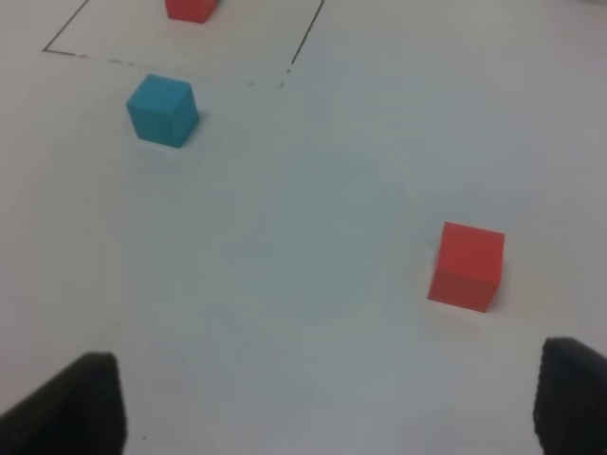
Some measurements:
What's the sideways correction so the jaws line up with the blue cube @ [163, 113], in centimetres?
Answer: 10.6 centimetres to the left
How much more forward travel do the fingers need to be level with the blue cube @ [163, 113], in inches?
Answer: 14.7 inches
